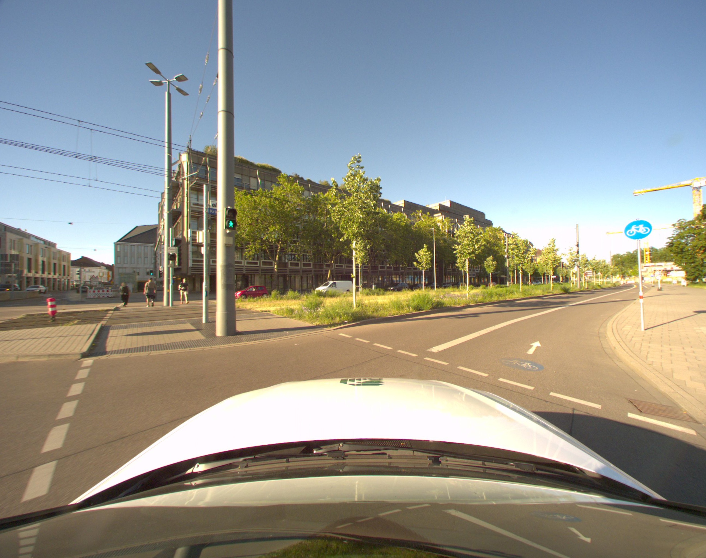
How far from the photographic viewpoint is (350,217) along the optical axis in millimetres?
10611

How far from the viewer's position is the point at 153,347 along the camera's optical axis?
220 inches

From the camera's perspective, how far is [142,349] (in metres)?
5.42

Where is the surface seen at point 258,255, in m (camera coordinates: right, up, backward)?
(-16.19, 3.56, -43.18)

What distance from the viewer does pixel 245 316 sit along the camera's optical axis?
9.94m

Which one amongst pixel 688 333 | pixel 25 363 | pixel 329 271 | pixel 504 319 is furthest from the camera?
pixel 329 271

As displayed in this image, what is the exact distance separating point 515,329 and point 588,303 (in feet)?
45.8

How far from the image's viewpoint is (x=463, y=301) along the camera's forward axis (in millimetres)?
15289

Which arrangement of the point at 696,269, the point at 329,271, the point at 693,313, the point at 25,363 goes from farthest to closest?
the point at 696,269
the point at 329,271
the point at 693,313
the point at 25,363

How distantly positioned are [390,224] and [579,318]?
36.3m

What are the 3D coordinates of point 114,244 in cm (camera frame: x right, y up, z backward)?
(-6554, 886, -7123)

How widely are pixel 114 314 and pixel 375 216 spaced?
12019 millimetres

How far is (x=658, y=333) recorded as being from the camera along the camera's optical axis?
7098mm

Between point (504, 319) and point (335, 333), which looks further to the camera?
point (504, 319)

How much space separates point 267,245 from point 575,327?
38045 mm

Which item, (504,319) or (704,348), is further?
(504,319)

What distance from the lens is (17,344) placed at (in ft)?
17.7

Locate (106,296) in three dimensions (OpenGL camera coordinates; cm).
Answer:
(-3063, -224, -3224)

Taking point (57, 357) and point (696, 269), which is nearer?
point (57, 357)

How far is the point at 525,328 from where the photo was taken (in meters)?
8.48

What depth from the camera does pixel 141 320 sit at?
368 inches

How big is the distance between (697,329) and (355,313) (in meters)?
9.74

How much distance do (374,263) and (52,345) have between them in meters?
59.9
